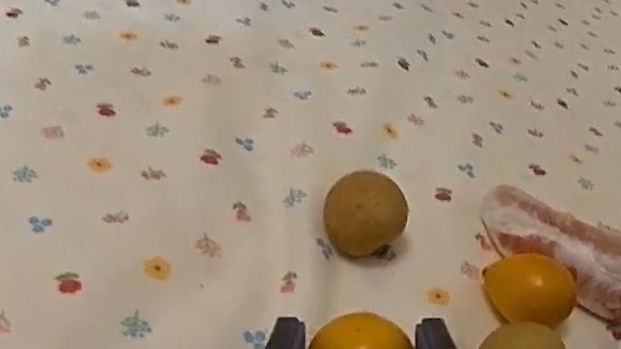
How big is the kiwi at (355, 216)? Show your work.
Physical size ≈ 2.7 cm
Opposite edges: (326, 234), (400, 190)
Size in the image = sqrt((400 - 326)^2 + (234 - 190)^2) = 86 px
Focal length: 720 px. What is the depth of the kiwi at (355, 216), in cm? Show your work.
Depth = focal length * physical size / size in the image = 720 * 2.7 / 86 = 22.6 cm
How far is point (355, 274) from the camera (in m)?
0.22
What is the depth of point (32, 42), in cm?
26.5
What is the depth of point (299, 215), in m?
0.23
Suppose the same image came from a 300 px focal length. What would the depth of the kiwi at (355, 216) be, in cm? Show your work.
Depth = focal length * physical size / size in the image = 300 * 2.7 / 86 = 9.4 cm
